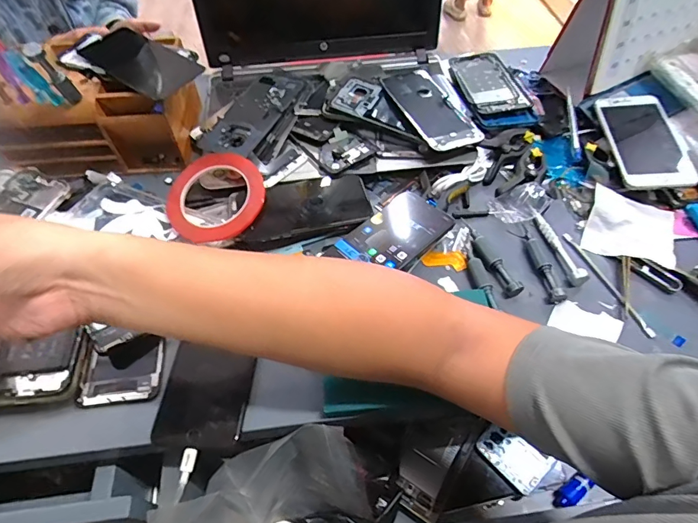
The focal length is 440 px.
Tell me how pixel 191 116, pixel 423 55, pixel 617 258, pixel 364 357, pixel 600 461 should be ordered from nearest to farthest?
pixel 600 461 → pixel 364 357 → pixel 617 258 → pixel 191 116 → pixel 423 55

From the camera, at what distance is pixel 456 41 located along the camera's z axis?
7.096 feet

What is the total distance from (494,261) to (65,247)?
0.38 meters

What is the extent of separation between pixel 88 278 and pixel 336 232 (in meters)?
0.26

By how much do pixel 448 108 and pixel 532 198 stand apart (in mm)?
162

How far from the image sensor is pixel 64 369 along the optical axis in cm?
40.9

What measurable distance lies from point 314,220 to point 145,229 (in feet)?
0.61

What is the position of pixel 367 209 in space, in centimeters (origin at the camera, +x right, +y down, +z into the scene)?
(2.2, -6.0, 50.3)

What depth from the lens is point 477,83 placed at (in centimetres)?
62.0

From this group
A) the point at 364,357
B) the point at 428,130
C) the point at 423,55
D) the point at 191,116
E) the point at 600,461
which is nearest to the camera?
the point at 600,461

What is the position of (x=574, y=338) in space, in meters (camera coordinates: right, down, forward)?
(0.154, 0.053, 0.298)

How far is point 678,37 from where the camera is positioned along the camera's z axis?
54.8 cm

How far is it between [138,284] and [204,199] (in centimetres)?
26.2

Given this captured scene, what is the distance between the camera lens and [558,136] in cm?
56.2

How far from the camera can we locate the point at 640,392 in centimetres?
24.3

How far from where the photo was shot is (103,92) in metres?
0.49

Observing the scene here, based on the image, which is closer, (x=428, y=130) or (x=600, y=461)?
(x=600, y=461)

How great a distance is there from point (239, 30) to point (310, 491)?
2.822 feet

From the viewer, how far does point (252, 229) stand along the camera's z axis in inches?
19.58

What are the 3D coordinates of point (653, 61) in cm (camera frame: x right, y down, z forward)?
(39.3, -25.8, 56.1)

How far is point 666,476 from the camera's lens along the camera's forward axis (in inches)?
9.11

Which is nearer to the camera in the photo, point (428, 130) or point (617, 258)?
point (617, 258)

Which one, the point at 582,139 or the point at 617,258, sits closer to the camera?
the point at 617,258
